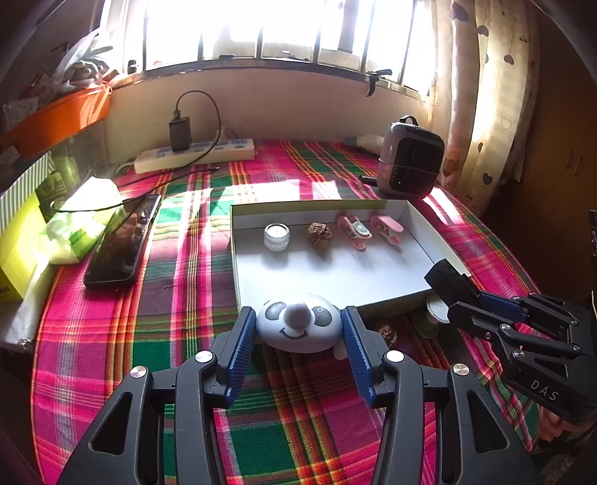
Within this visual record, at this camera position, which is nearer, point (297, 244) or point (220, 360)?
point (220, 360)

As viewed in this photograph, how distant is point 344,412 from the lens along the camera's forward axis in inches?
5.32

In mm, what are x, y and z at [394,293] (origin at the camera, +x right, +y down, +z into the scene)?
(98, 41, 220)

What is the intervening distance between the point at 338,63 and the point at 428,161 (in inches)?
14.84

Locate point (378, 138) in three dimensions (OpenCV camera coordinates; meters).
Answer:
(0.205, -0.294, 0.514)

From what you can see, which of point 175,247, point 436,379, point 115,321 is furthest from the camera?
point 175,247

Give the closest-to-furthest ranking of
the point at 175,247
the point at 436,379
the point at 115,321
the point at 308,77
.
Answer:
the point at 436,379
the point at 115,321
the point at 175,247
the point at 308,77

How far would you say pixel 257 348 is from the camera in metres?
0.167

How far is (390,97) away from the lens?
516 mm

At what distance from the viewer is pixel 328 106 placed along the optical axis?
50.7cm

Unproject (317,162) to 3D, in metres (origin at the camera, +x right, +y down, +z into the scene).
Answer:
(0.039, -0.189, 0.452)

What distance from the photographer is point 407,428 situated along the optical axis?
0.141ft

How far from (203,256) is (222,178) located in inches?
7.11

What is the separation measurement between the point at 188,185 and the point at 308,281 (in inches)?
10.21

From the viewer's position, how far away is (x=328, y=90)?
0.474 meters

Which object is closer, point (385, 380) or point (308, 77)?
point (385, 380)

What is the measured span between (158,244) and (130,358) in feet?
0.451

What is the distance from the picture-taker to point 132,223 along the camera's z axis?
246 mm

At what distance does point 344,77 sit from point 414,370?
0.635 meters

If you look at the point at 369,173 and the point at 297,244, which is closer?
the point at 297,244

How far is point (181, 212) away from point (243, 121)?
1.095ft

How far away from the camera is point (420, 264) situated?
255 mm

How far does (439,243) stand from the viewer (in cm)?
24.6
